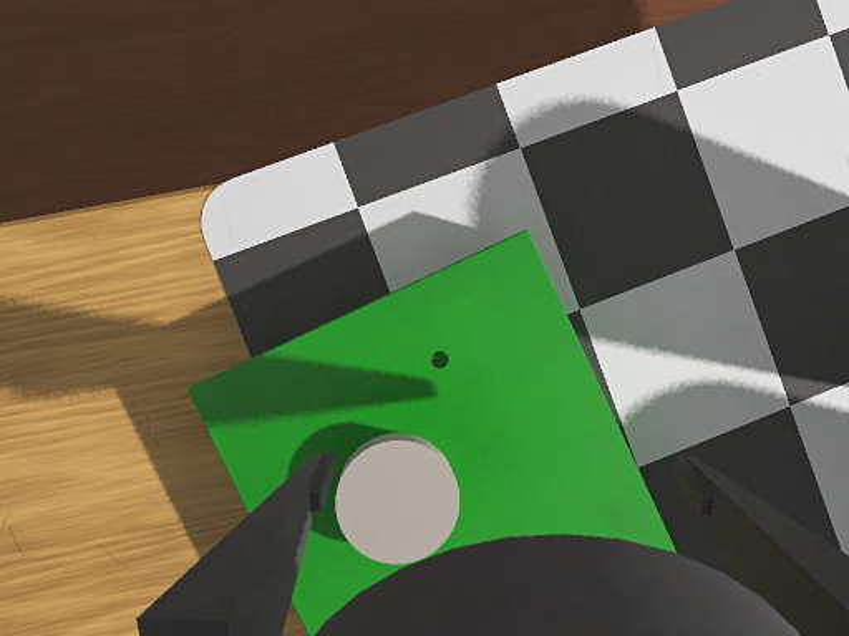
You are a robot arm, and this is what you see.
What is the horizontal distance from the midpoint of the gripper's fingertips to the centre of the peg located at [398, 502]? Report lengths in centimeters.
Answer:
3
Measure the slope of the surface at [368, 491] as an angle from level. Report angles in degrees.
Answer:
0
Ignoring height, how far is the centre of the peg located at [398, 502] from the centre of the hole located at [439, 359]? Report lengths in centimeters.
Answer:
4
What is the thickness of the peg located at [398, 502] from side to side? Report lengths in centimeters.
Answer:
3
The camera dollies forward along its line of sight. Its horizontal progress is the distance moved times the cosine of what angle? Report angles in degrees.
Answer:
86
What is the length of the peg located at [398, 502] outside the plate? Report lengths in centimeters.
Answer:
1
